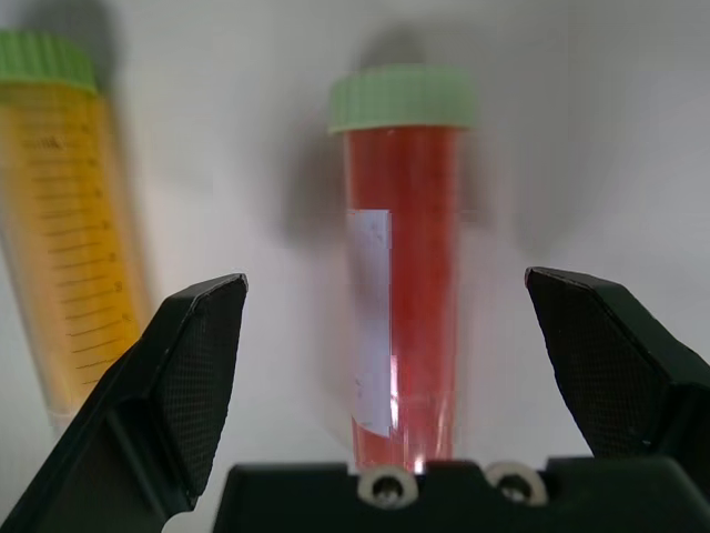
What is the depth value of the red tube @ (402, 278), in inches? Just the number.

4.0

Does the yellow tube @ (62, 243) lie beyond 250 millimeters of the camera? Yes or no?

No.

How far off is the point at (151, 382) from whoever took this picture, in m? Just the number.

0.061

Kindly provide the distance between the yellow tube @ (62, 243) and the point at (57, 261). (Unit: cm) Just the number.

0.5

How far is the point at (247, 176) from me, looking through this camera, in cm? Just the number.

12.3

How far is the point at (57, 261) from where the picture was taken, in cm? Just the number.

11.6

